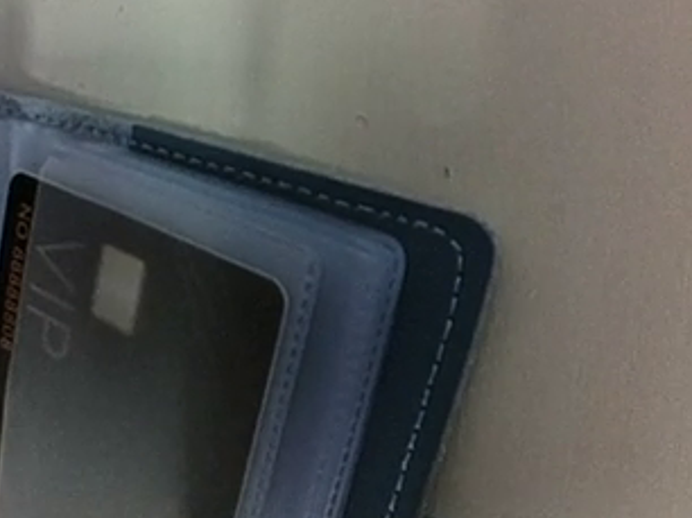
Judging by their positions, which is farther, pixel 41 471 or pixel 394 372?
pixel 41 471

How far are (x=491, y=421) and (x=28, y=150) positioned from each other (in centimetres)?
8.1

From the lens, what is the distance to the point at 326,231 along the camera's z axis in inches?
3.71

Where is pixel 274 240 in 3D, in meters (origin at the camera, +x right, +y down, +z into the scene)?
(-0.009, -0.002, 0.095)

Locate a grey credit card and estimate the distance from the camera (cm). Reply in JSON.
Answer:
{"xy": [130, 412], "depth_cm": 10.8}

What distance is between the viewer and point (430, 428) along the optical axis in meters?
0.10

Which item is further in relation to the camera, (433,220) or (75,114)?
(75,114)

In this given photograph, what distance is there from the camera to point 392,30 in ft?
0.32

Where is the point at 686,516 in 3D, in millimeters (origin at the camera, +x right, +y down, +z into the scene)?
(42, 32, 87)

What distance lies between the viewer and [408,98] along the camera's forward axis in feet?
0.32

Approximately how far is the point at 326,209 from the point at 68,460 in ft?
0.19

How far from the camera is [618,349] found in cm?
8.9

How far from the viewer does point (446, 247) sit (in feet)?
0.31

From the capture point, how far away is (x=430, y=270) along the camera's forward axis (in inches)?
3.70

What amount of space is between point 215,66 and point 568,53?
5.0 cm

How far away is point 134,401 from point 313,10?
6.0 cm

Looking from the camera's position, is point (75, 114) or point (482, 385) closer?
point (482, 385)

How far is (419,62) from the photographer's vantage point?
0.10m
